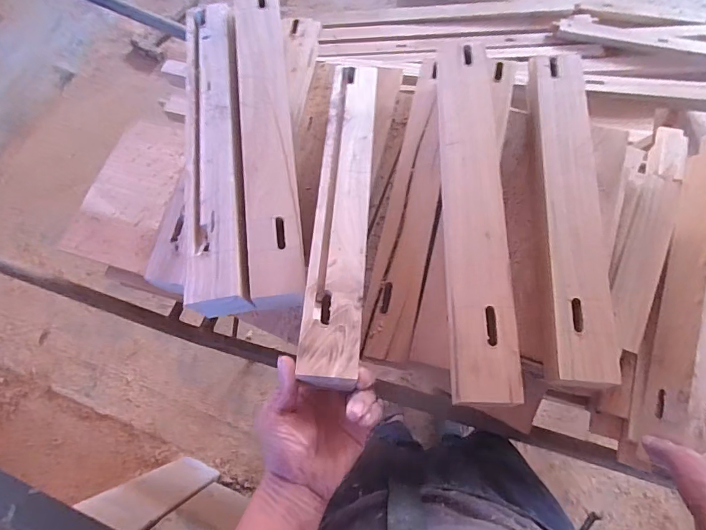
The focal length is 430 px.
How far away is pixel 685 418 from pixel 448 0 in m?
1.657

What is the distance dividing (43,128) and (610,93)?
71.52 inches

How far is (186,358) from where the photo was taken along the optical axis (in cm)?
132.7

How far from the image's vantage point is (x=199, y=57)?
570mm

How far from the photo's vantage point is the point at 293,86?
2.054 feet

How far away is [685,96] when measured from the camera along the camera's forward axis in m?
1.016

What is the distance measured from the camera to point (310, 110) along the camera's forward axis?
2.180 ft

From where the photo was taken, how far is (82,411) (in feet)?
4.312

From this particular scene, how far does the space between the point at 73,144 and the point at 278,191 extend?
58.12 inches

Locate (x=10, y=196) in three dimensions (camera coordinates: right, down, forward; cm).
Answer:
(-117.3, -23.4, 148.1)

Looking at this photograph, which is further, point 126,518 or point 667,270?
point 126,518

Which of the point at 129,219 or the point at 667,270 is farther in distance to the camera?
the point at 129,219

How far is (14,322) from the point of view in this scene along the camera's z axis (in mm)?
1369

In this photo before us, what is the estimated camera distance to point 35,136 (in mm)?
1533

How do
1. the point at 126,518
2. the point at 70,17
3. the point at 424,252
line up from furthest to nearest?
1. the point at 70,17
2. the point at 126,518
3. the point at 424,252

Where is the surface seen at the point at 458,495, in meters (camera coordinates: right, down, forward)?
(0.111, 0.240, 0.451)

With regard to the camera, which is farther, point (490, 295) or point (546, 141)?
point (546, 141)

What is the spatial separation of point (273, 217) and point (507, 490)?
17.45 inches

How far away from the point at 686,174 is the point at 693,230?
0.336ft

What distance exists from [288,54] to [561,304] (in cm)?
48.8

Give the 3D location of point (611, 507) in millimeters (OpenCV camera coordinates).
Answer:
(736, 691, 1230)

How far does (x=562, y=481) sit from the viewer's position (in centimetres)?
125.5

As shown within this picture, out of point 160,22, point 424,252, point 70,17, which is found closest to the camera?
point 424,252
